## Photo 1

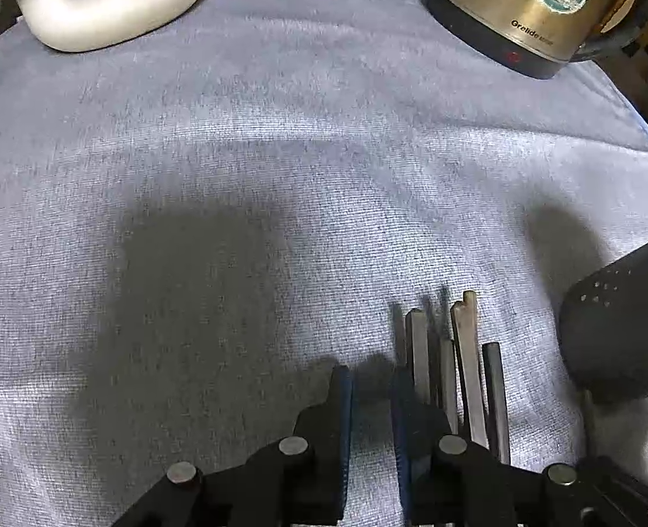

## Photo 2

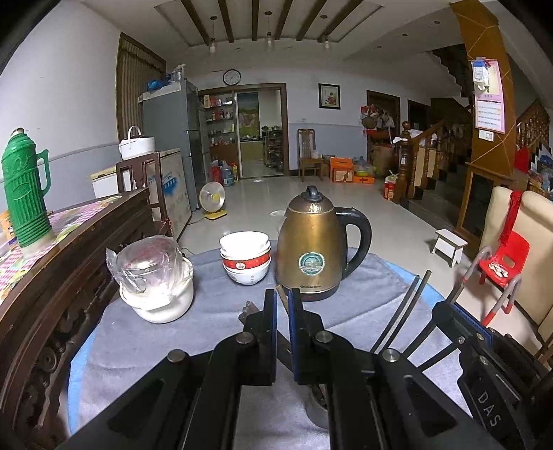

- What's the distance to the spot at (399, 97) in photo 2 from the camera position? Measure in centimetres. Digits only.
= 397.0
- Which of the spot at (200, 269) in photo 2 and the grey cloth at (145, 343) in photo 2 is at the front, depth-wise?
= grey cloth at (145, 343) in photo 2
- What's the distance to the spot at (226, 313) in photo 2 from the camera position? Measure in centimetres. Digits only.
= 43.0
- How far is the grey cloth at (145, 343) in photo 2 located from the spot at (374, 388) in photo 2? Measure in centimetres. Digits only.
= 45.1
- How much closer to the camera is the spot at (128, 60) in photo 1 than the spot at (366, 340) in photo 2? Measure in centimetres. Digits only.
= 16.0
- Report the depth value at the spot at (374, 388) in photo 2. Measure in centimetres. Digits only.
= 5.3
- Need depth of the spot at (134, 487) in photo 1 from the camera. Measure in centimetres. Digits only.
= 9.6
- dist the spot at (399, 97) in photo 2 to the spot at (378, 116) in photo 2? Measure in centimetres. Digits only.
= 86.0
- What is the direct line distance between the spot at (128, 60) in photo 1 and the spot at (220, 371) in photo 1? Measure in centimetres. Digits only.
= 20.2
